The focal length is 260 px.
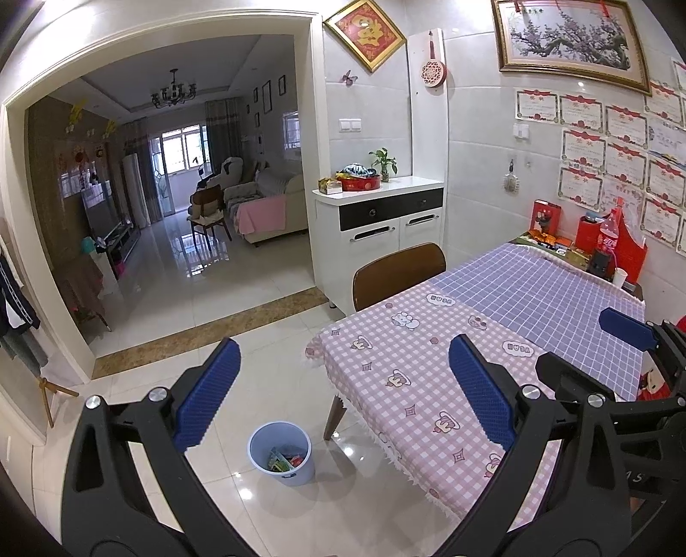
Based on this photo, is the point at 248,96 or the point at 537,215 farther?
the point at 248,96

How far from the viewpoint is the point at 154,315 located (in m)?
1.903

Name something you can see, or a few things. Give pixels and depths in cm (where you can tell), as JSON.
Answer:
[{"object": "checked tablecloth", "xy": [407, 386], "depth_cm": 51.9}, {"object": "cola bottle", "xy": [609, 240]}, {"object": "light blue waste bin", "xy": [281, 452], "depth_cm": 92.0}, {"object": "white cabinet", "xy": [382, 223], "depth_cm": 158.4}, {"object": "brown chair", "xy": [399, 272], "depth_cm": 90.6}]

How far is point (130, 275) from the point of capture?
2.633m

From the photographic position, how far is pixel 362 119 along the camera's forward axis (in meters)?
1.597

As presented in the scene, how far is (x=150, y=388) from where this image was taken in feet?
3.975

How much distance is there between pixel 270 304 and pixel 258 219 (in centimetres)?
126.3

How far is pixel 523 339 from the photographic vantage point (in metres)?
0.583

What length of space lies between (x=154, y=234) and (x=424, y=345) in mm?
5255

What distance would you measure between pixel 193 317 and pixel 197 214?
163.8cm

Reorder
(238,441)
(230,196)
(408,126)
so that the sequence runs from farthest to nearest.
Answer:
(230,196)
(408,126)
(238,441)

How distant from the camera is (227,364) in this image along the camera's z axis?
104 millimetres

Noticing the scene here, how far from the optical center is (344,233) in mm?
1479

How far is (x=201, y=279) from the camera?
2.447 meters

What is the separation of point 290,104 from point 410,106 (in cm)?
192.7

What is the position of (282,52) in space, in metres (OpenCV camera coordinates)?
(-0.838, -2.879, 2.646)

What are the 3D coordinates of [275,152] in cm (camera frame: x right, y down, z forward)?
(-109.8, -177.0, 380.7)

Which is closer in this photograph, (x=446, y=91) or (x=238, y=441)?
(x=238, y=441)
